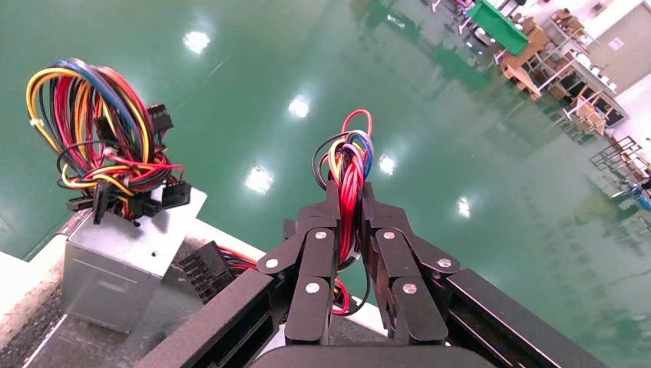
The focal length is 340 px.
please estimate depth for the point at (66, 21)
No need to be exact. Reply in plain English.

From where the picture was taken, the point at (66, 21) is about 166 centimeters away.

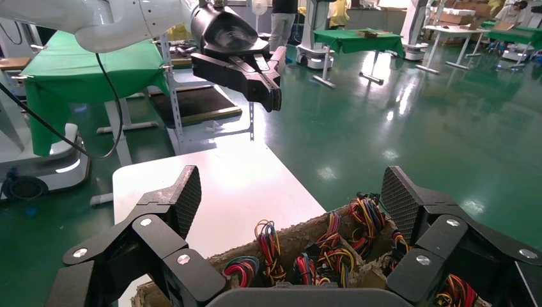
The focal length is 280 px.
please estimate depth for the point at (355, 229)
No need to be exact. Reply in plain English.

From where the picture was taken, the point at (355, 229) is about 48 centimeters away.

